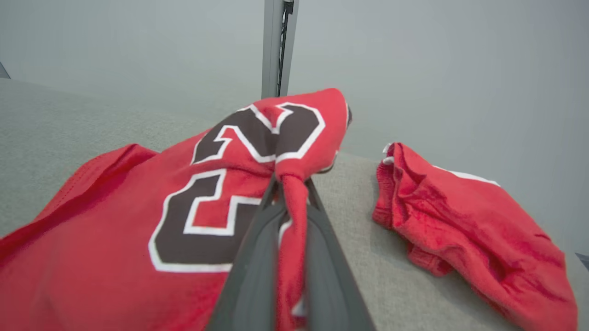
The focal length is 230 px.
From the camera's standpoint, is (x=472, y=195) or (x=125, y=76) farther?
(x=125, y=76)

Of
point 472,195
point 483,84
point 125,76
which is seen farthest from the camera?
point 125,76

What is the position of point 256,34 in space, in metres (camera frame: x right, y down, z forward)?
(-0.077, -0.273, 0.481)

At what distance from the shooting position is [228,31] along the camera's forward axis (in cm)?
48.8

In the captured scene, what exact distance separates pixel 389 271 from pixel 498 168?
1.858ft

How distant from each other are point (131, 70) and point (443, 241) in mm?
773

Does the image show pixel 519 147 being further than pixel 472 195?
Yes

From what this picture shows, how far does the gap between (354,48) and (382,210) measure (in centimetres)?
37.9

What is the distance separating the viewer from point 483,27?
0.380m

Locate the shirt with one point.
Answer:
(92,220)

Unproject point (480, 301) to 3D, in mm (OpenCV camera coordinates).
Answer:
(144, 107, 163)

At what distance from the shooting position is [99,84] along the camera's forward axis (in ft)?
2.182

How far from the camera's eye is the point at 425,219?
0.544ft

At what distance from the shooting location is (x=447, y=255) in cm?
15.4

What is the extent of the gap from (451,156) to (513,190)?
0.200m

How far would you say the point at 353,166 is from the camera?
0.284m

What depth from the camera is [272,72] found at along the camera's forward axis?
531 millimetres

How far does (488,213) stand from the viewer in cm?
16.5
